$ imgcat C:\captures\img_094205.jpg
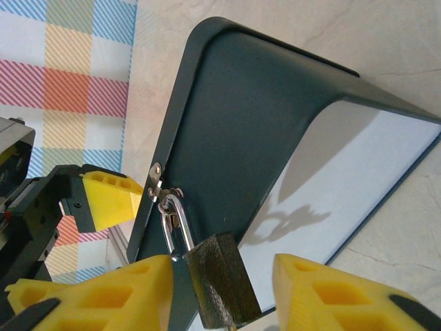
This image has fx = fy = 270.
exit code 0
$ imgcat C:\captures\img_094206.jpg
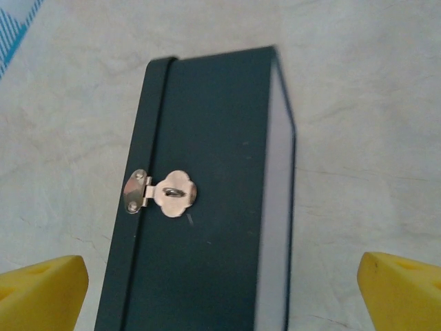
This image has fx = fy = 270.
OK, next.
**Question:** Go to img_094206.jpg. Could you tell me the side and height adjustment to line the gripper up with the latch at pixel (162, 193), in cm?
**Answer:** left 2.8 cm, up 0.2 cm

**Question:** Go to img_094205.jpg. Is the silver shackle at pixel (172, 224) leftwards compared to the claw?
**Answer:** yep

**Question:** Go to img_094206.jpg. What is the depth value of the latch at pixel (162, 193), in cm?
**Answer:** 13.2 cm

